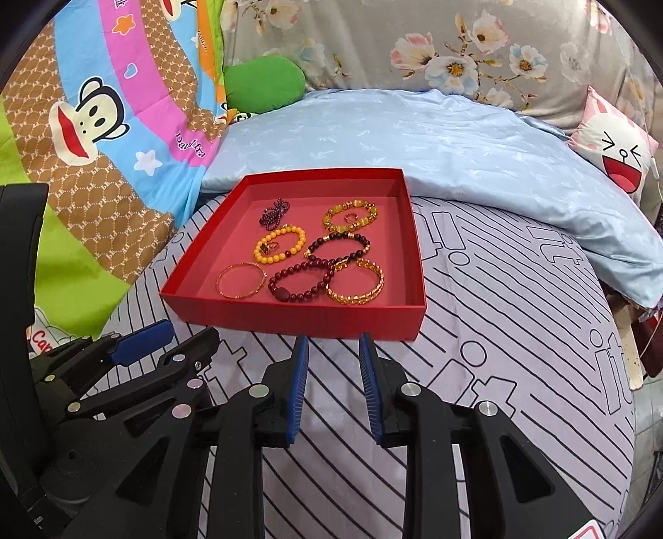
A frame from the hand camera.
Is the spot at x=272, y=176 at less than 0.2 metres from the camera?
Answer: no
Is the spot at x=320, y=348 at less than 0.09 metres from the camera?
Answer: no
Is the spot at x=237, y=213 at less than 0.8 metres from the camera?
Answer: yes
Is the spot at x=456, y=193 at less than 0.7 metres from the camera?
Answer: yes
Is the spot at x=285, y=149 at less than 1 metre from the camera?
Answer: yes
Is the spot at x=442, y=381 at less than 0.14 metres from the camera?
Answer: no
